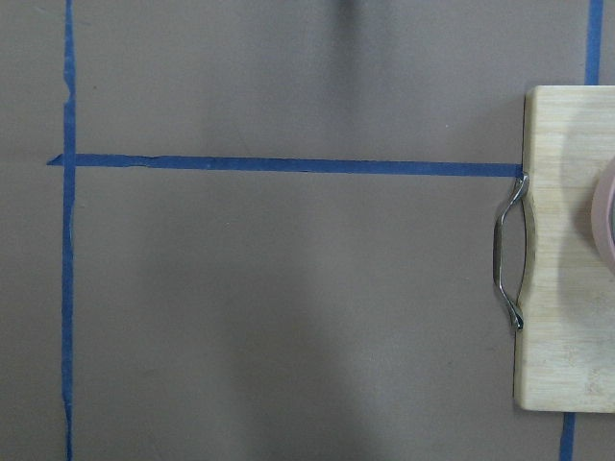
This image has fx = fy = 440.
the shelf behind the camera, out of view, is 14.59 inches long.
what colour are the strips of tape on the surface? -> blue
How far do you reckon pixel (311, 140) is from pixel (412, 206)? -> Roughly 93 millimetres.
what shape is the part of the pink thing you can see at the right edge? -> it has a curved, rounded edge.
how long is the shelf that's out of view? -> 14.59 inches
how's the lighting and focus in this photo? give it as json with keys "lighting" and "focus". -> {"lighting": "dim and soft", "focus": "mostly sharp"}
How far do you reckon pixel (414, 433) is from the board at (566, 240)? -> Roughly 188 millimetres.
